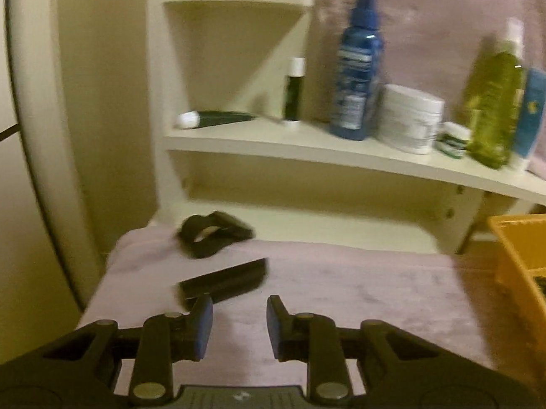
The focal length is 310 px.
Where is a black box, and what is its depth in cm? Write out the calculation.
Pixel: (224, 280)
Edge pixels: (221, 269), (229, 298)
Span in pixels = √((229 - 221)² + (298 - 269)²) = 30 px
Real span ≈ 2.2 cm
Depth = focal length × real span / span in pixels = 310 × 2.2 / 30 = 22.7 cm
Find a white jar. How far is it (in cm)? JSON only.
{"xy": [408, 118], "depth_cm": 24.5}
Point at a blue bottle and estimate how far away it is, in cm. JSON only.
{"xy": [355, 65], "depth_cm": 23.3}
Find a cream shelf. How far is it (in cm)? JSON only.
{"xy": [332, 149], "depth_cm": 24.9}
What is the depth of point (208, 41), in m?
0.284
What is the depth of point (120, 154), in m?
0.376
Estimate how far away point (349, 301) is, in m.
0.234
